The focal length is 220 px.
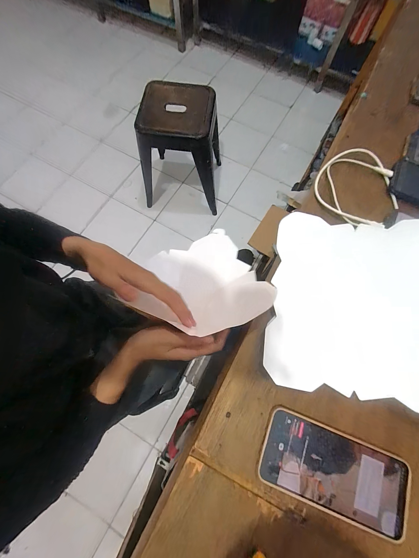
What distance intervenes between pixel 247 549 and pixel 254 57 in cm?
207.6

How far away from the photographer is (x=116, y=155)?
4.404 ft

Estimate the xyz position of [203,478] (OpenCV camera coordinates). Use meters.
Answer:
(-0.007, 0.231, 0.258)

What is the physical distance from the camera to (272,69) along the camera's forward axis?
4.551 feet

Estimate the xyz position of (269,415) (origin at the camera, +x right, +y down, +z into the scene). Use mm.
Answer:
(74, 169, 274)

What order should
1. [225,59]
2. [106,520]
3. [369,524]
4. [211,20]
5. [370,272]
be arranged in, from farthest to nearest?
[225,59], [211,20], [106,520], [370,272], [369,524]

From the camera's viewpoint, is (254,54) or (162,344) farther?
(254,54)

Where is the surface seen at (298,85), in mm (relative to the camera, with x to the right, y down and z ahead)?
(565, -1230, 1412)

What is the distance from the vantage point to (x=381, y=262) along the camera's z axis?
1.072 feet

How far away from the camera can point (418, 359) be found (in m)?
0.28

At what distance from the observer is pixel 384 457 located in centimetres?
25.8

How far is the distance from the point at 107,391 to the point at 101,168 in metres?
1.53

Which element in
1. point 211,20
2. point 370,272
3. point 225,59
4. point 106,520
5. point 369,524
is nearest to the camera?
point 369,524

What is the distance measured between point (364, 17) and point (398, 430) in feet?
5.97

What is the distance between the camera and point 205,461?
263mm

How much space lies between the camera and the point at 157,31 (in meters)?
1.50

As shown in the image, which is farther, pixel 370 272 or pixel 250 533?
pixel 370 272

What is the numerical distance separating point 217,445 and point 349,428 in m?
0.16

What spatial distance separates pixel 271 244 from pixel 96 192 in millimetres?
1043

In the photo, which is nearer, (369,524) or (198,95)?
(369,524)

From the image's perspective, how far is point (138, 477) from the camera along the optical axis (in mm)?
861

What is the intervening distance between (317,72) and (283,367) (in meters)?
1.83

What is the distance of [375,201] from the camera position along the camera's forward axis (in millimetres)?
368
